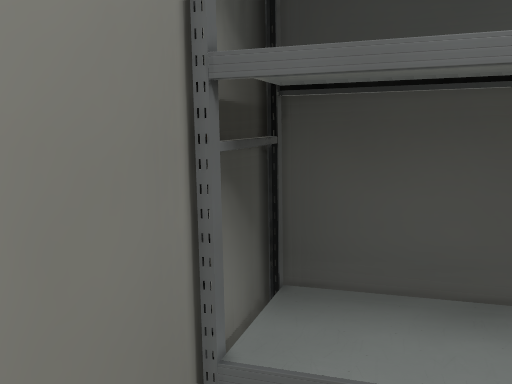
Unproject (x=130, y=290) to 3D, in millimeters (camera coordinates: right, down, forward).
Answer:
(-206, 161, 783)

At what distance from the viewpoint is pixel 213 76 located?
916 mm

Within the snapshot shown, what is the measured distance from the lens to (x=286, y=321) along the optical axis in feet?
3.959

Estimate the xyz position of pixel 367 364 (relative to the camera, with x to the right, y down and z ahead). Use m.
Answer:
(0.230, 0.356, 0.984)

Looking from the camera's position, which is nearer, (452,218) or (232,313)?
(232,313)

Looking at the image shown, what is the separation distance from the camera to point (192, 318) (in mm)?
1006

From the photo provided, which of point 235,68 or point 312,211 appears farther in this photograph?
point 312,211

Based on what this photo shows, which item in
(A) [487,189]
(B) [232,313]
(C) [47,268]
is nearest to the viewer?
(C) [47,268]

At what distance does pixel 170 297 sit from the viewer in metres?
0.912

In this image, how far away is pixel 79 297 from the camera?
0.664 meters

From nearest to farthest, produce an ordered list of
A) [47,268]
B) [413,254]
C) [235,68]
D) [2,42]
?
[2,42], [47,268], [235,68], [413,254]

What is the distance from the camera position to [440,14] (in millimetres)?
1294

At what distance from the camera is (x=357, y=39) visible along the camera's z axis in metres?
1.371

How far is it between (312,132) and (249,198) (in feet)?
0.983

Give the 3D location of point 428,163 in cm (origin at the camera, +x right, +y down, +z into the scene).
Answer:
(49.0, -8.1, 135.6)

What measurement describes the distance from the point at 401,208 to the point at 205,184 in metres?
0.692

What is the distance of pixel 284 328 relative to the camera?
1165mm

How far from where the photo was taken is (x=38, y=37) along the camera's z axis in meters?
0.579

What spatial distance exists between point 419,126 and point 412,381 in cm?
71.8

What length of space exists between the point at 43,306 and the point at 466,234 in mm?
1142

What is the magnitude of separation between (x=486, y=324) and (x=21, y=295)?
105.4 centimetres

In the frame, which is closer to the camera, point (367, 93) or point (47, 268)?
point (47, 268)

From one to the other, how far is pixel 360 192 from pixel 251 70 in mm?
666
